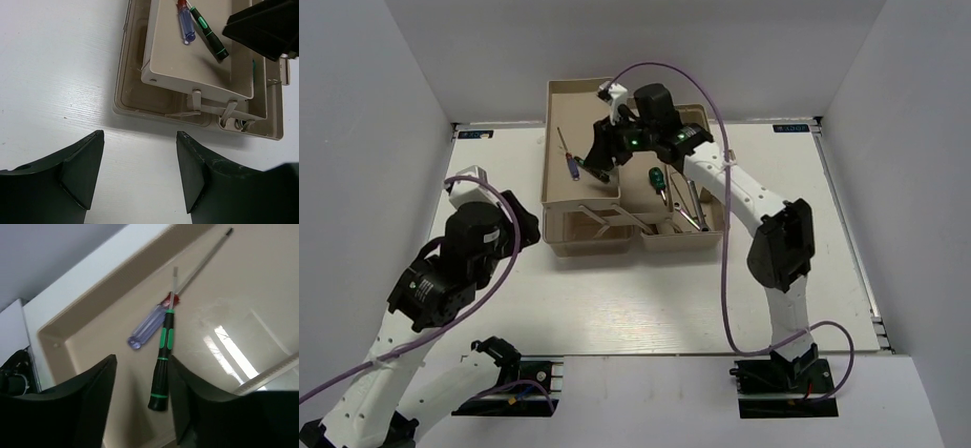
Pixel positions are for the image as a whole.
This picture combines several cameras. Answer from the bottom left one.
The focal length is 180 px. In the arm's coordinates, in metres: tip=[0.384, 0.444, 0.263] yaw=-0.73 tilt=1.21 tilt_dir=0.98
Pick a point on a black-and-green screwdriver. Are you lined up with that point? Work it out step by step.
Black-and-green screwdriver: pixel (163, 359)
Where the gripper would land if it went straight down: (154, 364)
Offset right in the picture ≈ 0.009 m
Offset up in the picture ≈ 0.004 m
Picture right, in the arm's axes = (cos(yaw), sin(yaw)) = (cos(-0.73), sin(-0.73)) = (0.745, -0.667)
Picture up, in the arm's axes = (-sin(yaw), cos(yaw)) = (0.667, 0.745)
Move = offset right * picture right + offset up * picture up = 0.009 * (0.745, -0.667) + 0.004 * (0.667, 0.745) = (0.009, -0.003) m
Goal = tip + move = (0.384, 0.444) + (0.009, -0.003) = (0.393, 0.441) m
Distance to move = sqrt(0.009^2 + (-0.003)^2) = 0.009 m
Lined up (within 0.02 m)? 0.009 < 0.02, so yes
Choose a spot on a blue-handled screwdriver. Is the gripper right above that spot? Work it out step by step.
Blue-handled screwdriver: pixel (145, 330)
Where the gripper would land if it went straight down: (154, 364)
Offset right in the picture ≈ -0.009 m
Offset up in the picture ≈ 0.035 m
Picture right, in the arm's axes = (cos(yaw), sin(yaw)) = (cos(-0.73), sin(-0.73)) = (0.745, -0.667)
Picture up, in the arm's axes = (-sin(yaw), cos(yaw)) = (0.667, 0.745)
Move = offset right * picture right + offset up * picture up = -0.009 * (0.745, -0.667) + 0.035 * (0.667, 0.745) = (0.017, 0.032) m
Goal = tip + move = (0.384, 0.444) + (0.017, 0.032) = (0.401, 0.476) m
Distance to move = sqrt(0.017^2 + 0.032^2) = 0.036 m
Lined up (within 0.02 m)? 0.036 >= 0.02, so no
